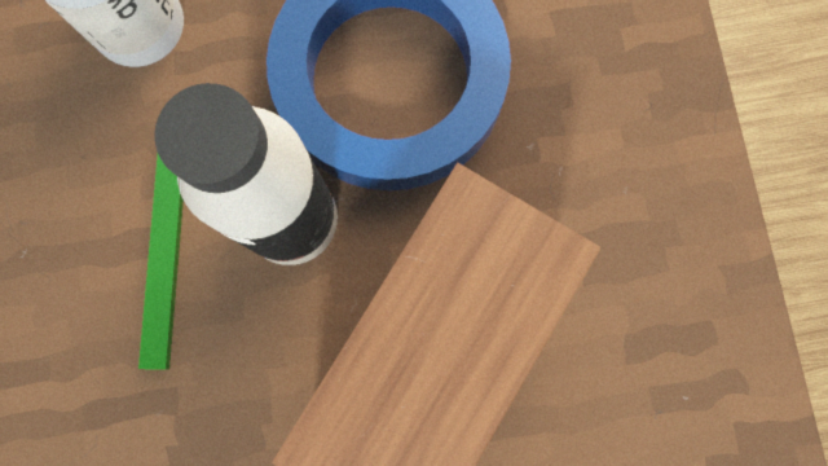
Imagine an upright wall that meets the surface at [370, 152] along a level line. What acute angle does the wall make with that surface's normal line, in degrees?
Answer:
0°.
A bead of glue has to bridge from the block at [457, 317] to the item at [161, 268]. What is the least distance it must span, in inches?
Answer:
2.8 inches.
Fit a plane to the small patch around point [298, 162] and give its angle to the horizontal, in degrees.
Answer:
71°.
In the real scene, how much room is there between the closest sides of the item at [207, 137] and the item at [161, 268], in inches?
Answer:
1.2 inches.
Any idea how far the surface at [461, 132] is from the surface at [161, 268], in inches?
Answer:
6.0 inches.
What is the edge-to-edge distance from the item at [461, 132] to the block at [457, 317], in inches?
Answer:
0.6 inches.
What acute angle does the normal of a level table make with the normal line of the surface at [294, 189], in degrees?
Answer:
72°.
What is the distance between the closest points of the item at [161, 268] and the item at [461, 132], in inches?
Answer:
1.9 inches.
